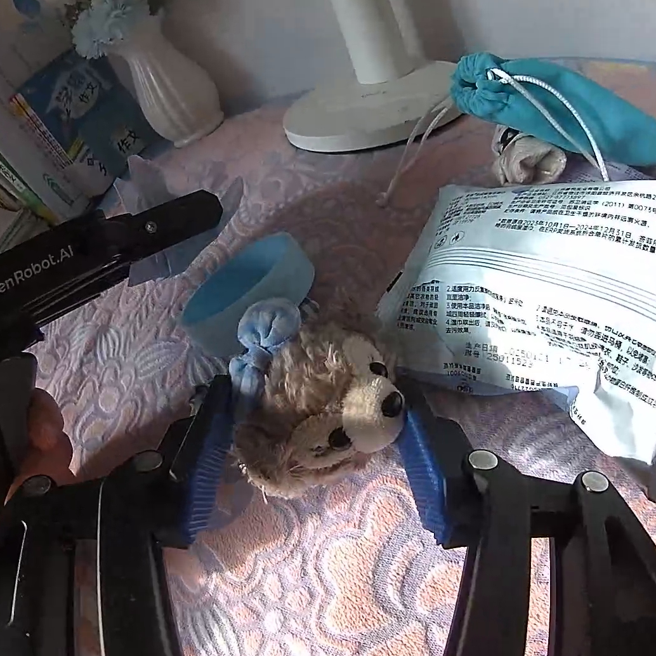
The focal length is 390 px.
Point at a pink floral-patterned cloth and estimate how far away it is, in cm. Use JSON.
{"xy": [338, 572], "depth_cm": 10.7}
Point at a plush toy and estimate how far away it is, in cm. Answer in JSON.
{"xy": [317, 406], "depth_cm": 11.1}
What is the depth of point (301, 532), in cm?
12.2
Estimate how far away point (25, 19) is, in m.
0.34
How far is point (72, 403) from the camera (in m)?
0.22
